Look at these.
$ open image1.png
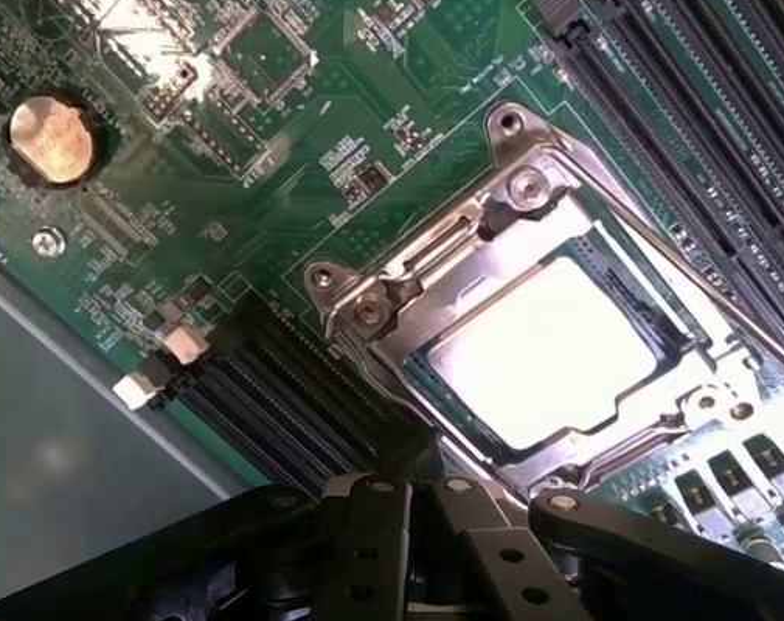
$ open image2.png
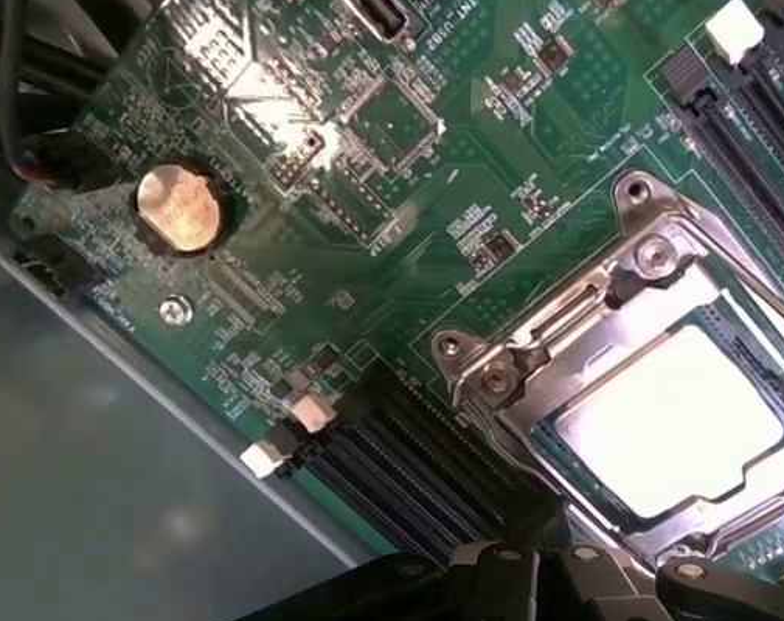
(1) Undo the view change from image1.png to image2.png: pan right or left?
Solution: Right
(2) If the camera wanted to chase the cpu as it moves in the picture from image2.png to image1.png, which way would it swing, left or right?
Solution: Left
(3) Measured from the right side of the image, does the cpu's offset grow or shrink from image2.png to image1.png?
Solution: Grow
